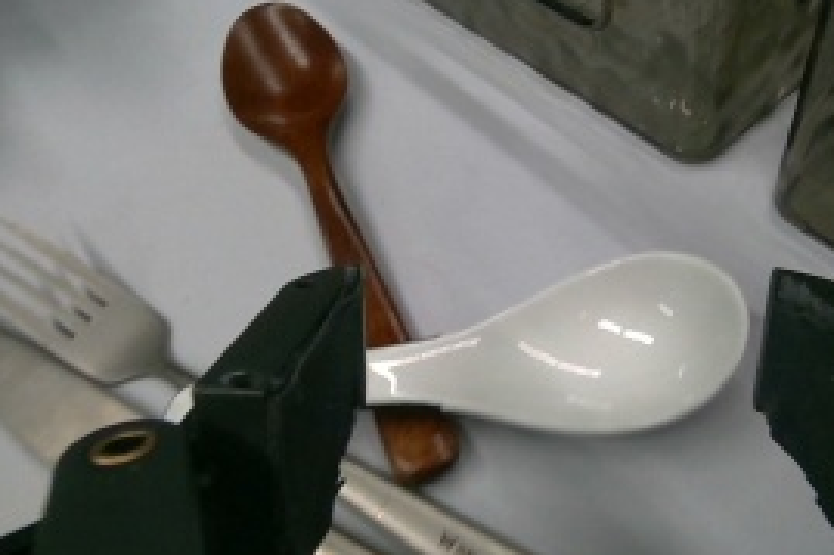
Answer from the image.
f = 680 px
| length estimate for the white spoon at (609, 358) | 3 inches. |
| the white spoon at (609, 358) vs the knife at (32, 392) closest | The white spoon. |
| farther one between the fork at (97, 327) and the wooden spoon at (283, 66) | The wooden spoon. |
